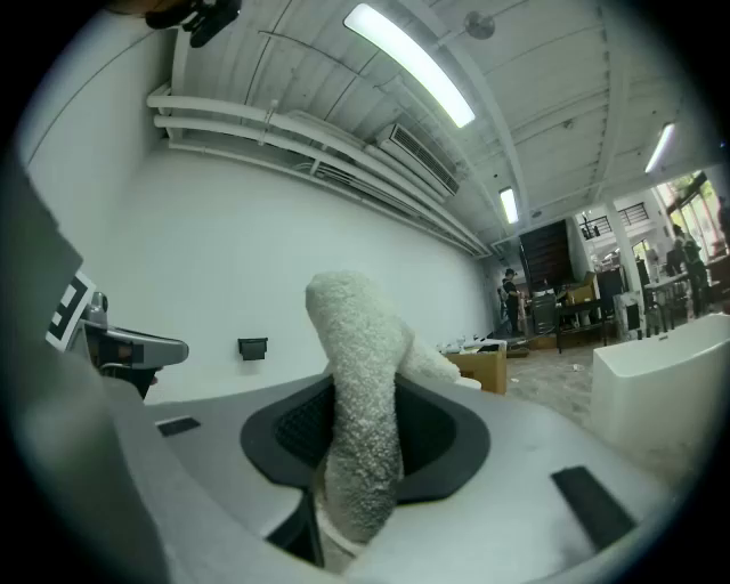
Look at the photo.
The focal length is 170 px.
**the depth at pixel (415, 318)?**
approx. 2.11 m

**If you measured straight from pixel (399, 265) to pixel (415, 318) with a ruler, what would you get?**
approx. 0.71 m

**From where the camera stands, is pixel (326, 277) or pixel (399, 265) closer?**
pixel (326, 277)

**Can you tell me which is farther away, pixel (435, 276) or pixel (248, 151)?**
pixel (435, 276)

